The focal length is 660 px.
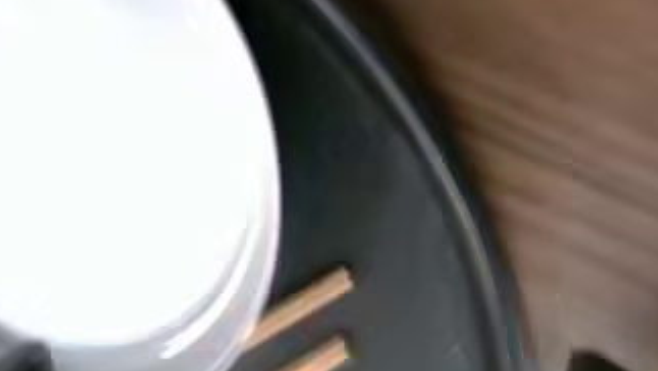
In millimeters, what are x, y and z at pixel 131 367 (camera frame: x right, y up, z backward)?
(-70, -64, -236)

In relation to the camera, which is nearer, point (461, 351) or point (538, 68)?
point (538, 68)

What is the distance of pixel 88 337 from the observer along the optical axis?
24.4 cm

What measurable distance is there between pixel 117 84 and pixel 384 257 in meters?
0.100

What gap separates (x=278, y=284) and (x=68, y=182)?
8.1cm

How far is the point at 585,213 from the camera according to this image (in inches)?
7.14

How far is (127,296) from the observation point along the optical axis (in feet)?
0.764

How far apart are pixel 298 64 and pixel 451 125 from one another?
1.82 inches

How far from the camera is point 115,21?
7.87 inches

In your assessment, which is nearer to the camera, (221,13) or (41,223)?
(221,13)

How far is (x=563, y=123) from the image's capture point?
0.176 meters

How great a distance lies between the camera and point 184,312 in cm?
22.7

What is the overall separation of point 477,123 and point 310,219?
57 millimetres

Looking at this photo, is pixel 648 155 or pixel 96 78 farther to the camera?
pixel 96 78

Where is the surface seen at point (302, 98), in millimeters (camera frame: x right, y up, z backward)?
(-8, 25, -190)

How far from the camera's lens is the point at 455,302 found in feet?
0.643

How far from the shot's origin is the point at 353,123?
188 millimetres

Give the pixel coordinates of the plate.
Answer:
(9, 121)
